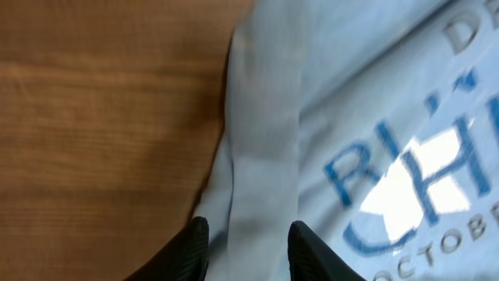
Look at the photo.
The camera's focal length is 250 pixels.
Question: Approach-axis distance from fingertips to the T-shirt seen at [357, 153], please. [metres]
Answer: about 0.057 m

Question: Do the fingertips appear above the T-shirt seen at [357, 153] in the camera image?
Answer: no

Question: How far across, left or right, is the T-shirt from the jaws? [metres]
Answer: 0.062 m to the right

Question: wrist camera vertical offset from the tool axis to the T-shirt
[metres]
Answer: 0.002 m up

